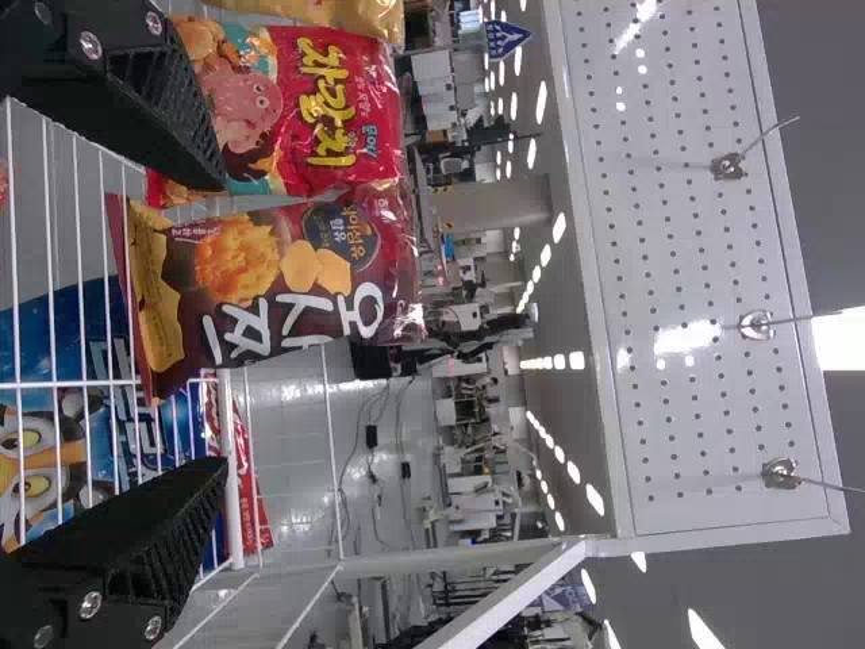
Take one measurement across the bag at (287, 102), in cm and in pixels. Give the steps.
True size ≈ 15.2 cm
Opposite edges: (287, 27), (287, 194)
Size in the image = 194 - 27 = 167 px
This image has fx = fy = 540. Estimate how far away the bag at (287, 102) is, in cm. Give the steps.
Depth = focal length * true size / size in the image = 540 * 15.2 / 167 = 49.1 cm
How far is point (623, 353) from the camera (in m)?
0.469
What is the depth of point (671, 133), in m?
0.491
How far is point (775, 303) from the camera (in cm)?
46.4
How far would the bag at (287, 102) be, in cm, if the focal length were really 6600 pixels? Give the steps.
Depth = focal length * true size / size in the image = 6600 * 15.2 / 167 = 600.7 cm
